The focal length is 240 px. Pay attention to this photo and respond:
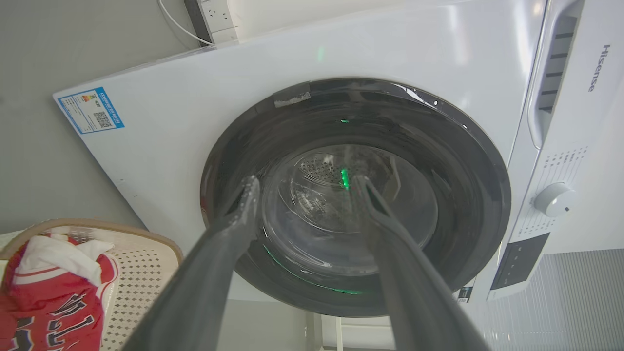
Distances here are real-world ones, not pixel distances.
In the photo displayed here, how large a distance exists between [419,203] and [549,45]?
267 millimetres

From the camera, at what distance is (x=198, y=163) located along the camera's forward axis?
0.424 metres

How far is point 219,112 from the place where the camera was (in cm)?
36.6

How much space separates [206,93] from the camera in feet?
1.161

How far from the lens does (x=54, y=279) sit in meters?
0.323

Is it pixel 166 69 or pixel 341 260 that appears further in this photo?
pixel 341 260

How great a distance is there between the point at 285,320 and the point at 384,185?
0.998 meters

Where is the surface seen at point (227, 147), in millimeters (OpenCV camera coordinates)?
(-121, -30, 350)

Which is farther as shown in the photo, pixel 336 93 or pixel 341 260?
pixel 341 260

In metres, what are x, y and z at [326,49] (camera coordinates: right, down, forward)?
(0.020, -0.147, 0.298)

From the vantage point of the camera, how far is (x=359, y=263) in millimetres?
501

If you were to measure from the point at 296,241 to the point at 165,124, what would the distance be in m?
0.323

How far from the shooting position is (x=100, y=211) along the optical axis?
1.523 ft

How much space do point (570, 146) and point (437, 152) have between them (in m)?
0.224

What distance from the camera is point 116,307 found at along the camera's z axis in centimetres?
44.8

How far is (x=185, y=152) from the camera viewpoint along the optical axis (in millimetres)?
417

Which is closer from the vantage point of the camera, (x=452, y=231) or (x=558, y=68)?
(x=558, y=68)
